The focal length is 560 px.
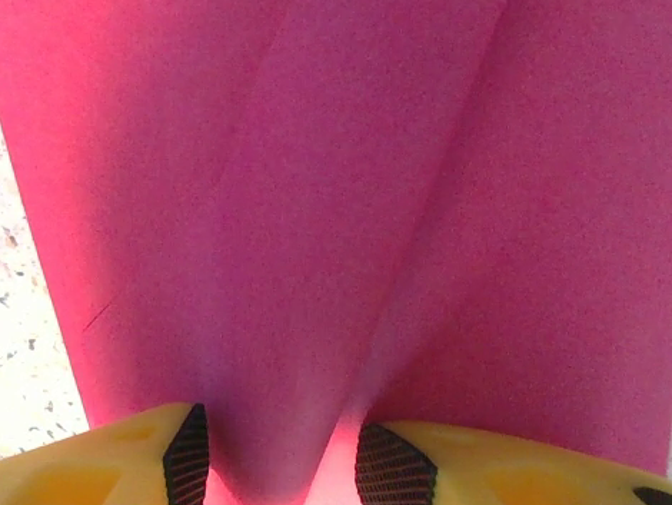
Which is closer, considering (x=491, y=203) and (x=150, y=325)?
(x=491, y=203)

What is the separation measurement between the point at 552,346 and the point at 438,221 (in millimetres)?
23

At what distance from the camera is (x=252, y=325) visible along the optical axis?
8.5 centimetres

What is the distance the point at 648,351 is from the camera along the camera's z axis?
0.243 feet

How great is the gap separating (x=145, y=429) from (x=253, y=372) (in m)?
0.018

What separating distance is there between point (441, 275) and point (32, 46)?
67 mm

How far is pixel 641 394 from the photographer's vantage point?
3.01 inches

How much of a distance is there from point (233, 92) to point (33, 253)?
0.049m

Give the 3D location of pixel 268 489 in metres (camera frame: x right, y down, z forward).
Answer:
(-0.012, 0.040, 0.097)

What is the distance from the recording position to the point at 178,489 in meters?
0.075

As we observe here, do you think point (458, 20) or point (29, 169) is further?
point (29, 169)

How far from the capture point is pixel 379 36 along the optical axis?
0.215 ft

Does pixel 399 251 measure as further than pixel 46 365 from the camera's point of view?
No

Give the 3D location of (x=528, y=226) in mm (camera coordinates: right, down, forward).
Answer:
(24, -3, 71)

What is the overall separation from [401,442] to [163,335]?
0.041 metres

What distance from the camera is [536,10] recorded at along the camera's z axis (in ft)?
0.202

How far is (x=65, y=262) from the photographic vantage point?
3.59 inches

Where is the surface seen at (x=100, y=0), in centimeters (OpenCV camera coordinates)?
(-3.2, -3.4, 7.2)

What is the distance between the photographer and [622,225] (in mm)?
69

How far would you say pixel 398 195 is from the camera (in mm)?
73
